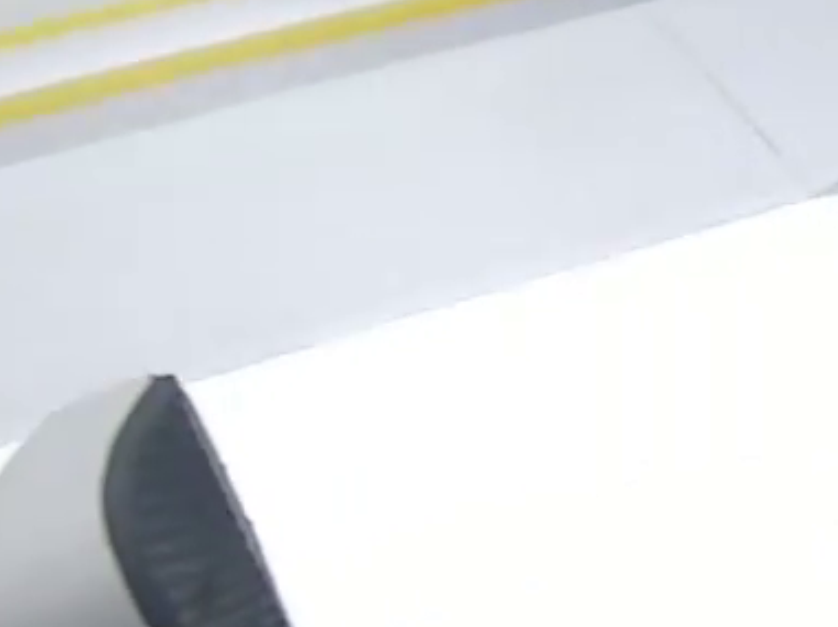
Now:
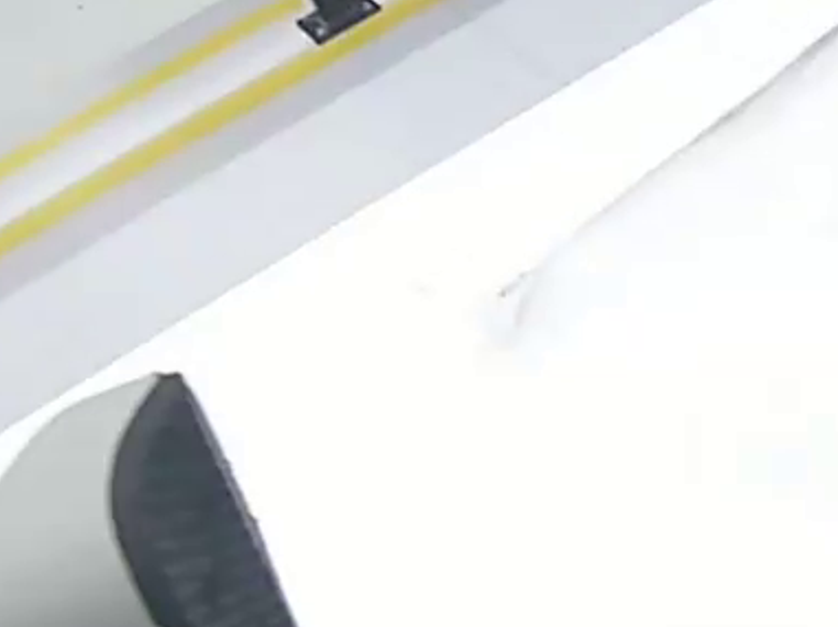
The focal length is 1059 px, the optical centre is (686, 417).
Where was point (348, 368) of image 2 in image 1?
[740, 362]
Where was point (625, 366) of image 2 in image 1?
out of view
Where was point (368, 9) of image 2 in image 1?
out of view
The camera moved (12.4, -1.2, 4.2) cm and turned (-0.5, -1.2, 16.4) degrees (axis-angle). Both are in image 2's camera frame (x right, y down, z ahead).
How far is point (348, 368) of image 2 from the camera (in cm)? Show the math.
Same point in image 1: (740, 362)
Lens distortion: small
With the camera's turn undone = (740, 362) rotated by (0.5, 1.2, -16.4) degrees = (743, 337)
Shift in x = 743 - 348 = 395 px
Pixels from centre = 743 - 686 = 57 px
Depth = (focal length × move right - pixels from centre × move ahead) / shift = (1059 × 12.4 - 57 × 4.2) / 395 = (13131.6 - 239.4) / 395 = 12892.2 / 395 = 32.6 cm
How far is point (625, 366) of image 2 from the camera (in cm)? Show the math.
Same point in image 1: out of view, so can't triangulate
Depth ≈ 29.2 cm
